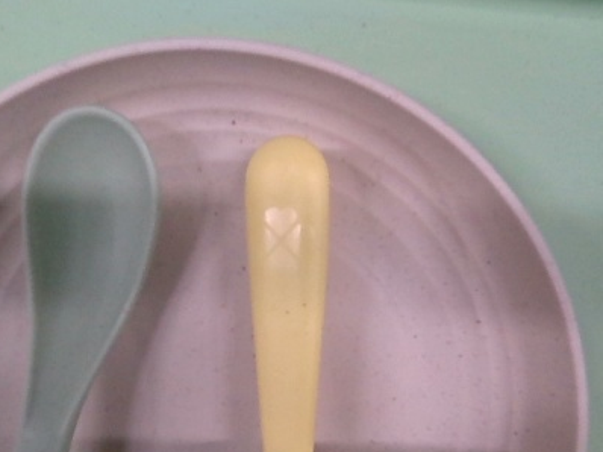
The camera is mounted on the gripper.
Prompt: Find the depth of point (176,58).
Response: 155 millimeters

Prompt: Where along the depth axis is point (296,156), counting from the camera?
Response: 129 millimeters

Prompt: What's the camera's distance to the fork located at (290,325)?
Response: 132 millimeters

